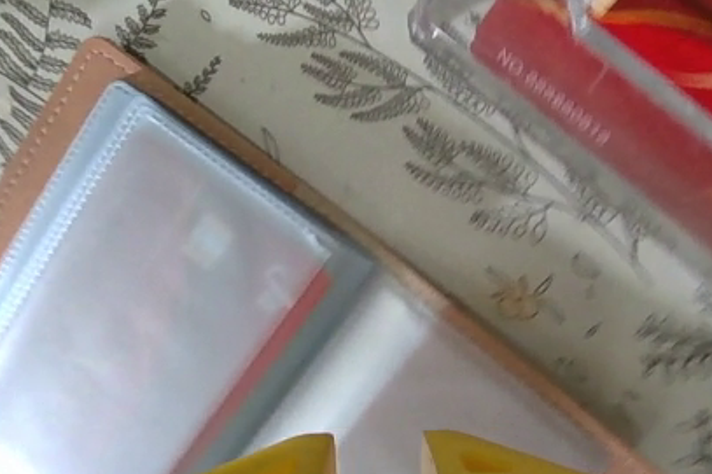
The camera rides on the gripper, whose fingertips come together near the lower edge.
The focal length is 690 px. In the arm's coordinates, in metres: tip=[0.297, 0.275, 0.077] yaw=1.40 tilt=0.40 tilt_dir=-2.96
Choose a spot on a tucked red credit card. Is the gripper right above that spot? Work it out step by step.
Tucked red credit card: at (251, 368)
Spot straight below the gripper: (411, 359)
Offset right in the image ≈ -0.035 m
Offset up in the image ≈ -0.002 m
Image right, in the arm's axes = (cos(yaw), sin(yaw)) = (cos(1.40), sin(1.40)) = (0.170, 0.985)
Image up, in the arm's axes = (-sin(yaw), cos(yaw)) = (-0.985, 0.170)
Move = offset right × image right + offset up × image up = -0.035 × (0.170, 0.985) + (-0.002) × (-0.985, 0.170) = (-0.004, -0.035) m
New position = tip + move = (0.297, 0.275) + (-0.004, -0.035) = (0.293, 0.240) m
Length of the move = √((-0.004)² + (-0.035)²) = 0.035 m
Lined up (within 0.02 m)? 0.035 ≥ 0.02, so no
